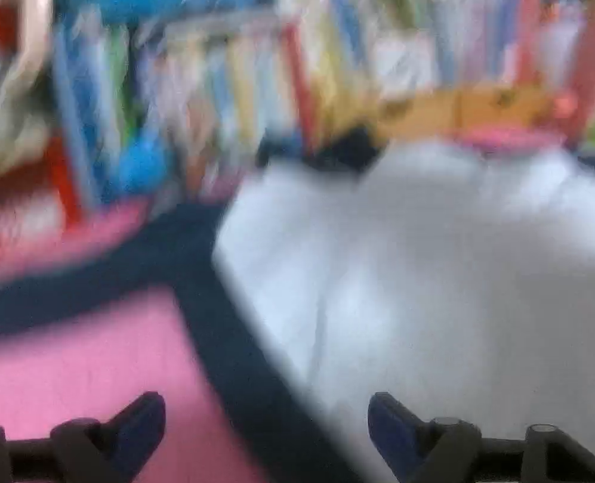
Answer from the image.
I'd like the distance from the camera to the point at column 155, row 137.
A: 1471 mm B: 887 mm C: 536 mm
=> C
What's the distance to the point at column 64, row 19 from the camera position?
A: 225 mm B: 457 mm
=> B
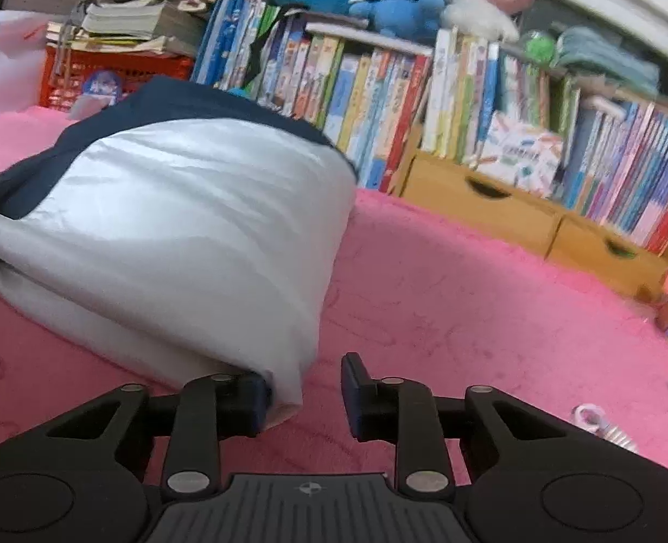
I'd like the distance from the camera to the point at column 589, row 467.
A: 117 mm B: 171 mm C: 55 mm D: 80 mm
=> C
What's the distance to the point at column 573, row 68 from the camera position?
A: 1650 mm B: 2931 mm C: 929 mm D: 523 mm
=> D
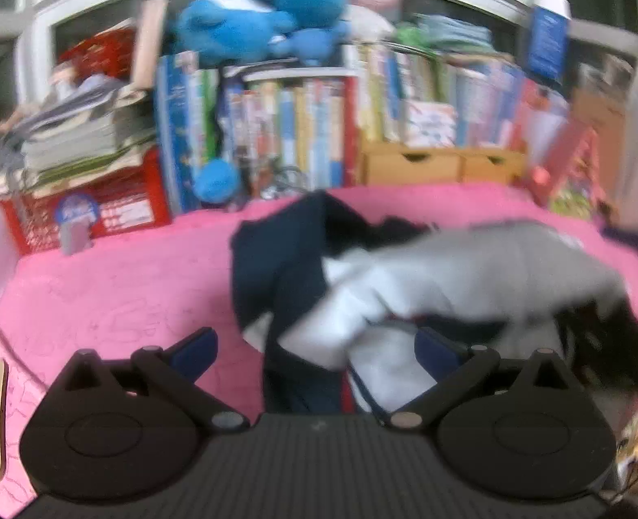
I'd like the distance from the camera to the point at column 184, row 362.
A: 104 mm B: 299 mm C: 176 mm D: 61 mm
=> A
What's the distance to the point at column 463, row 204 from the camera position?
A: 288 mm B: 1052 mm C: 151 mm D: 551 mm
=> D
